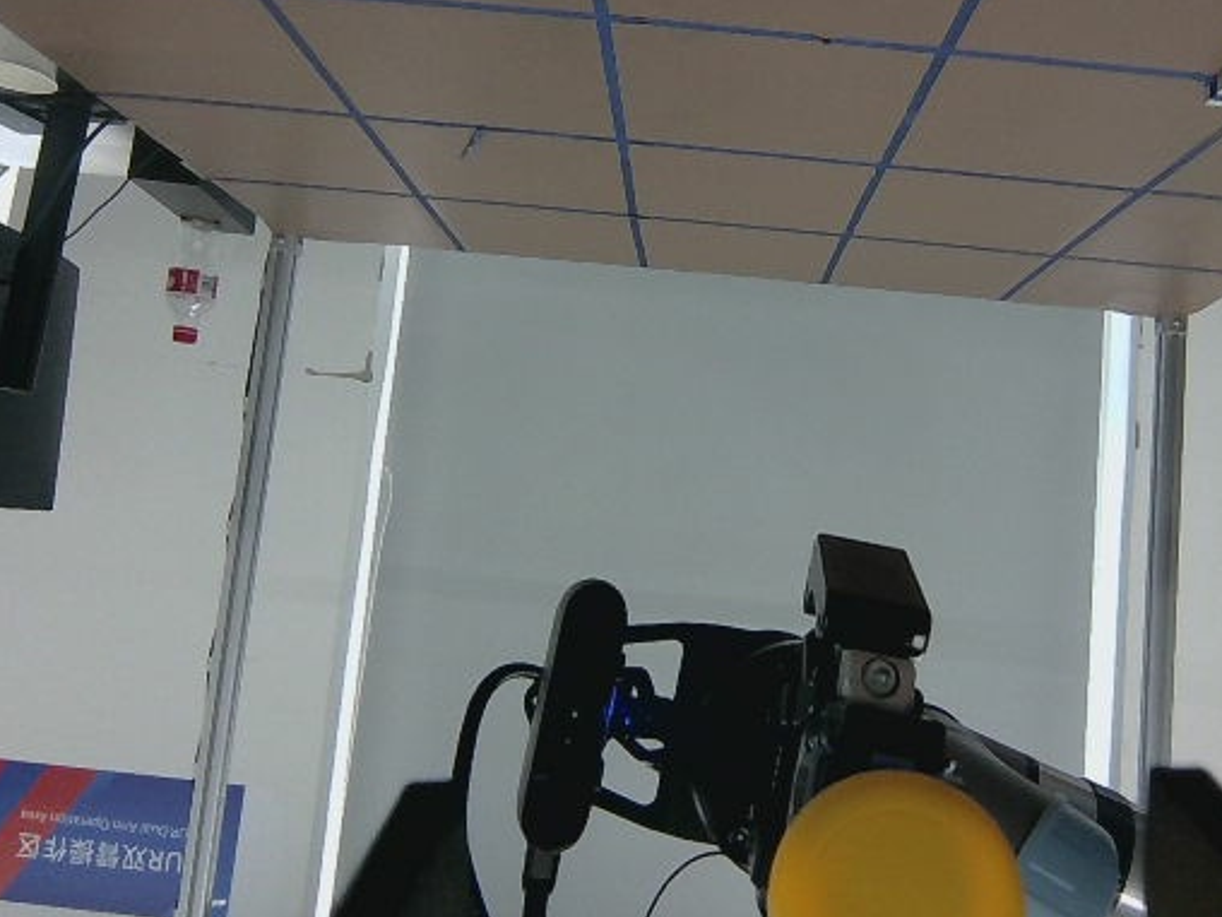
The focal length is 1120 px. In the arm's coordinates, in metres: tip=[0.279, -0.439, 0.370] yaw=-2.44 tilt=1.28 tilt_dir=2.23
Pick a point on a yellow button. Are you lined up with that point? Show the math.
Yellow button: at (896, 879)
Where the gripper would land if lowered vertically: above the image
Offset right in the image ≈ 0.019 m
Offset up in the image ≈ -0.035 m
Image right, in the arm's axes = (cos(yaw), sin(yaw)) = (cos(-2.44), sin(-2.44)) = (-0.764, -0.645)
Image up, in the arm's axes = (-sin(yaw), cos(yaw)) = (0.645, -0.764)
Move = offset right * image right + offset up * image up = 0.019 * (-0.764, -0.645) + (-0.035) * (0.645, -0.764) = (-0.037, 0.014) m
Target = tip + move = (0.279, -0.439) + (-0.037, 0.014) = (0.242, -0.425) m
Distance to move = sqrt((-0.037)^2 + 0.014^2) = 0.040 m
Lined up (within 0.02 m)? 0.040 >= 0.02, so no
